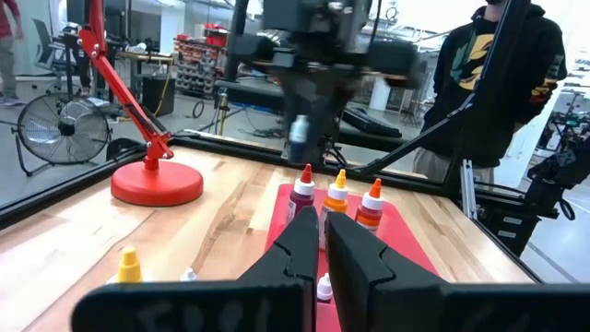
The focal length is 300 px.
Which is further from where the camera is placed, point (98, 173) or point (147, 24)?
point (147, 24)

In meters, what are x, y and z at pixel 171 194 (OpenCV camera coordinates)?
(-0.200, 0.040, 0.471)

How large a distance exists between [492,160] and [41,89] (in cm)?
482.5

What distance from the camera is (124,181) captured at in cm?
47.2

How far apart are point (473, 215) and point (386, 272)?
28.13 inches

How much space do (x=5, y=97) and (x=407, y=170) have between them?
4.28 m

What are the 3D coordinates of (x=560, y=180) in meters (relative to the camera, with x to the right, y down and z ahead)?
(0.660, 0.028, 0.739)

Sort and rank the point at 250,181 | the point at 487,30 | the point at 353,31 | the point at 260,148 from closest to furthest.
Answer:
the point at 353,31 → the point at 250,181 → the point at 260,148 → the point at 487,30

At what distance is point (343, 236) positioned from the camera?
8.0 centimetres

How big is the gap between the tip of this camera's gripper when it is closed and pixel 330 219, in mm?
13

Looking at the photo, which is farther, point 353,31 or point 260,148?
point 260,148

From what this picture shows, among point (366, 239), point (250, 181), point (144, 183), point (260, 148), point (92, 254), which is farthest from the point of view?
point (260, 148)

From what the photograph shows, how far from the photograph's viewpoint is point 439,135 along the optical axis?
2.397ft

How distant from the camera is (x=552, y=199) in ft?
2.49

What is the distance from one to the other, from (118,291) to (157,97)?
4039 millimetres

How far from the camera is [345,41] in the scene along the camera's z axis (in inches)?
10.65

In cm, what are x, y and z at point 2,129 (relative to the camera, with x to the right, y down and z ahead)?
(-270.6, -36.1, 271.1)

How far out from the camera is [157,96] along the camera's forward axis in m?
3.59

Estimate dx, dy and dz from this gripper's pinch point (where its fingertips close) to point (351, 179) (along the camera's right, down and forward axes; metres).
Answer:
(0.127, 0.007, 0.646)

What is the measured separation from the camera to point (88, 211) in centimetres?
42.1

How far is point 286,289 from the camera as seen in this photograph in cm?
3.4

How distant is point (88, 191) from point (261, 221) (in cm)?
28.2

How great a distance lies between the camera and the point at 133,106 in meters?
0.49

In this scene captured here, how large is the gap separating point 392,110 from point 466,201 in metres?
4.50

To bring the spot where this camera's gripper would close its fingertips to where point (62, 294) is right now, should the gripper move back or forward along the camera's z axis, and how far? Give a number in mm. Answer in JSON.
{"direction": "forward", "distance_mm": 172}

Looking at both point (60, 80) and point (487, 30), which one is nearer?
point (487, 30)

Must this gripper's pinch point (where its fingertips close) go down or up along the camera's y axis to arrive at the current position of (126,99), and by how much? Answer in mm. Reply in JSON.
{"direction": "up", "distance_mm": 134}
